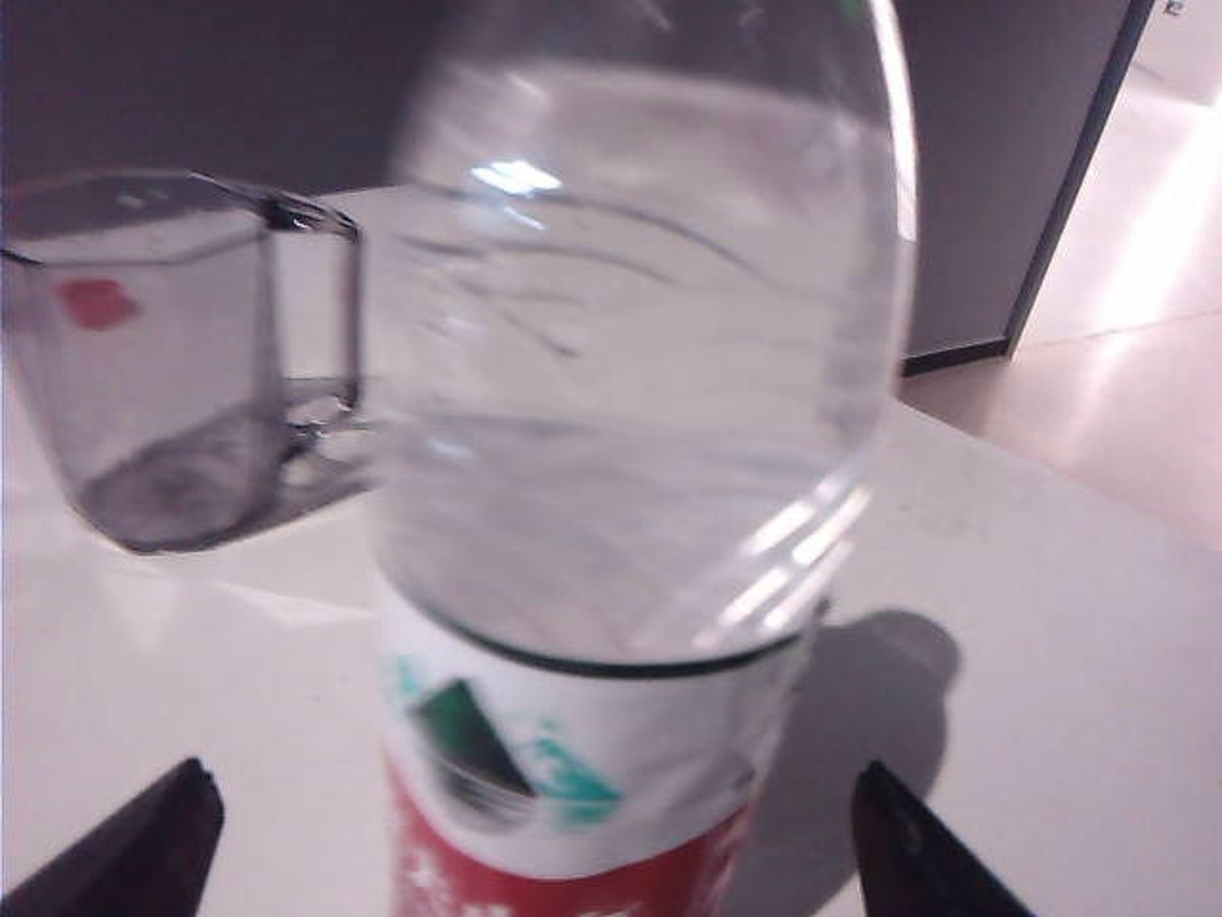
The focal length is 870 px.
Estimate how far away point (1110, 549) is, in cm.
34.6
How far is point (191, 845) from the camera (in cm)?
9.4
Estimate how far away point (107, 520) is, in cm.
27.4
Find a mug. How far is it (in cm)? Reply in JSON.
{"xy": [142, 348], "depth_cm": 24.3}
